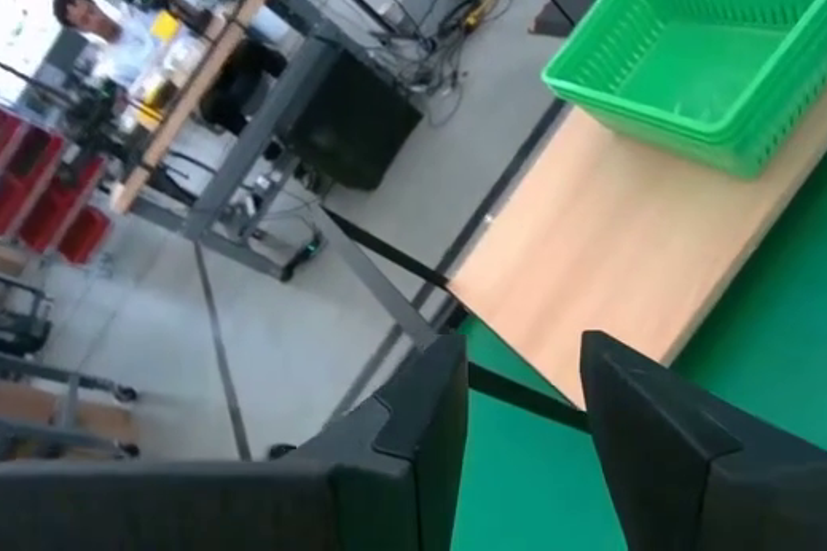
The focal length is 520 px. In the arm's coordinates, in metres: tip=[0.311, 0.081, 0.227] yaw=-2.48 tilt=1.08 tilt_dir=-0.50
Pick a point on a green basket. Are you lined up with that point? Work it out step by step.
Green basket: at (700, 59)
Spot straight below the gripper: (772, 510)
Error right in the image ≈ 0.048 m, ignoring height (the point only appears left of the landing spot because of the viewpoint)
Error up in the image ≈ 0.272 m
Image right, in the arm's axes = (cos(yaw), sin(yaw)) = (cos(-2.48), sin(-2.48)) = (-0.789, -0.614)
Image up, in the arm's axes = (-sin(yaw), cos(yaw)) = (0.614, -0.789)
Move = error right × image right + error up × image up = 0.048 × (-0.789, -0.614) + 0.272 × (0.614, -0.789) = (0.129, -0.244) m
New position = tip + move = (0.311, 0.081) + (0.129, -0.244) = (0.440, -0.163) m
Distance to move = √(0.129² + (-0.244)²) = 0.276 m
Lined up (within 0.02 m)? 0.276 ≥ 0.02, so no
